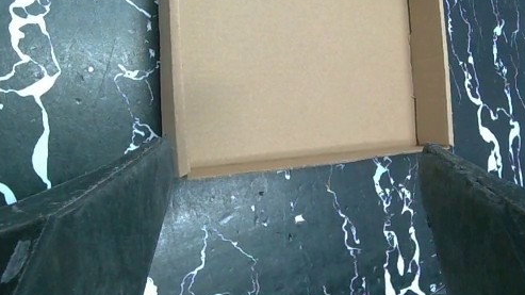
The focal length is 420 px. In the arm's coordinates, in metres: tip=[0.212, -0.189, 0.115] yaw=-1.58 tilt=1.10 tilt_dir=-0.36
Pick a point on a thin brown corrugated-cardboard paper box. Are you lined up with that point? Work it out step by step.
Thin brown corrugated-cardboard paper box: pixel (302, 42)
Spot straight below the gripper: (196, 150)
Gap right in the image ≈ 0.069 m
Gap up in the image ≈ 0.071 m
Image right, in the arm's axes = (cos(yaw), sin(yaw)) = (cos(-1.58), sin(-1.58)) = (-0.009, -1.000)
Image up, in the arm's axes = (-sin(yaw), cos(yaw)) = (1.000, -0.009)
Move = gap right * image right + gap up * image up = 0.069 * (-0.009, -1.000) + 0.071 * (1.000, -0.009) = (0.070, -0.070) m
New position = tip + move = (0.212, -0.189) + (0.070, -0.070) = (0.282, -0.259) m
Length of the move = sqrt(0.070^2 + (-0.070)^2) = 0.099 m
Lined up (within 0.02 m)? 0.099 >= 0.02, so no
